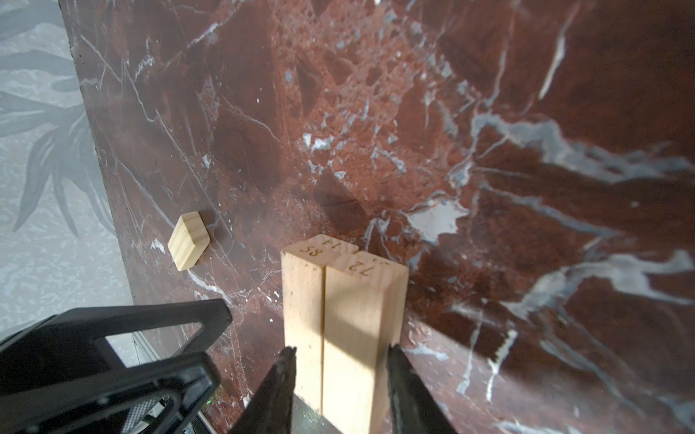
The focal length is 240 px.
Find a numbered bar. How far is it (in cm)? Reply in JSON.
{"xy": [365, 279], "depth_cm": 8.6}
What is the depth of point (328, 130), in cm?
11.5
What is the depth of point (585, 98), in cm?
6.4
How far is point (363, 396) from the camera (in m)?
0.097
